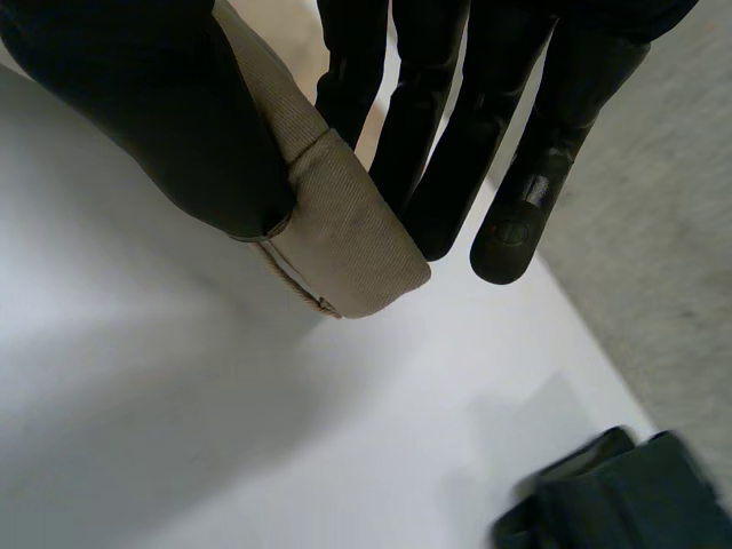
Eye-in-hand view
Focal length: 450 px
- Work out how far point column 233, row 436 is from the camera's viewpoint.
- 7.6 in
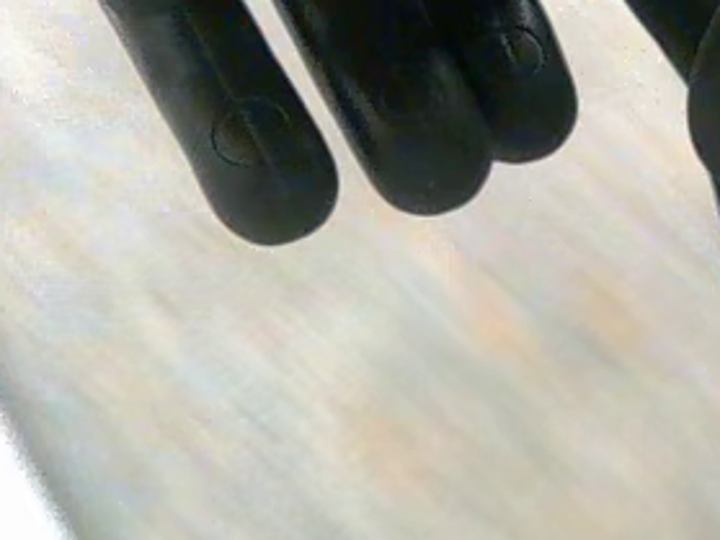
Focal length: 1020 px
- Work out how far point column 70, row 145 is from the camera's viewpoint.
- 24.9 in
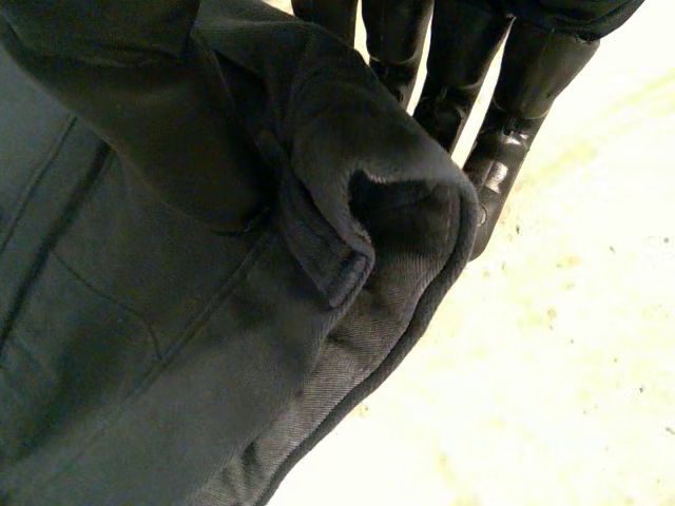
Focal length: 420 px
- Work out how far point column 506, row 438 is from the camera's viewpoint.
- 23.6 in
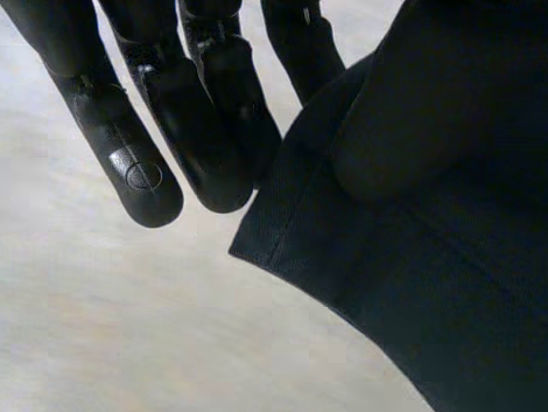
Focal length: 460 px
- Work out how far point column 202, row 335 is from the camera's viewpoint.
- 21.4 in
